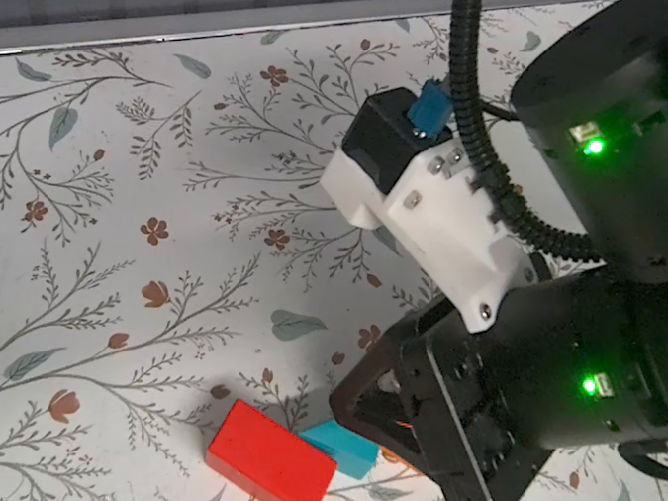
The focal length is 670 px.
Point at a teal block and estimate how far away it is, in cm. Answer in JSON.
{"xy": [355, 453], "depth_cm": 32.6}
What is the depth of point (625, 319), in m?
0.20
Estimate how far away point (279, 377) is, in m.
0.37
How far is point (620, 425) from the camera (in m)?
0.21
